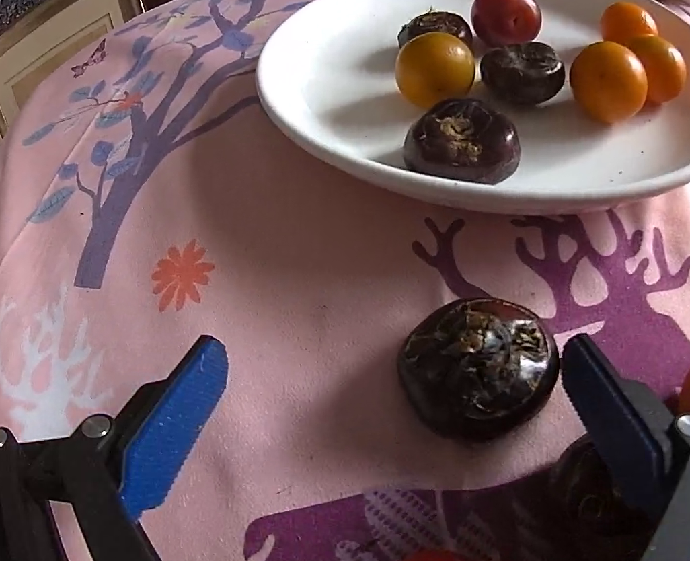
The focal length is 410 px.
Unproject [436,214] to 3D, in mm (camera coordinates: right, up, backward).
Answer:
(35, 25, -155)

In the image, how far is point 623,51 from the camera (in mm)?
125

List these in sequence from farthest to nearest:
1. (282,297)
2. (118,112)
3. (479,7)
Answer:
(118,112) → (479,7) → (282,297)

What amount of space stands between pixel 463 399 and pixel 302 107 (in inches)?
5.72

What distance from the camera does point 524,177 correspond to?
0.146 meters

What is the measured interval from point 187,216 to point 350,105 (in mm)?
96

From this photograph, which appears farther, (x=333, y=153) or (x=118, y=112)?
(x=118, y=112)

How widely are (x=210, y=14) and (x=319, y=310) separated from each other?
362 mm

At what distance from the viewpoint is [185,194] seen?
0.195 metres

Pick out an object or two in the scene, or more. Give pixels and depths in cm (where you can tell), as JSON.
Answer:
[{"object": "white plate", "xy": [331, 105], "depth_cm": 19.3}, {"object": "loose dark water chestnut", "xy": [479, 375]}]

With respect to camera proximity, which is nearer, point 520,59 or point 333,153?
point 333,153

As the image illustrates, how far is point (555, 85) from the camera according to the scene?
0.150m

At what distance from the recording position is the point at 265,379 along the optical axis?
0.137 meters

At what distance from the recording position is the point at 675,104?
0.146 meters

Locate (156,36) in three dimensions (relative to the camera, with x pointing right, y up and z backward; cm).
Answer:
(-20.3, 23.9, -34.0)

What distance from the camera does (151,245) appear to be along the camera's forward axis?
0.597 ft

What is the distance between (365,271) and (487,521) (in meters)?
0.094

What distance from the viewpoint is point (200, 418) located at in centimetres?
10.2
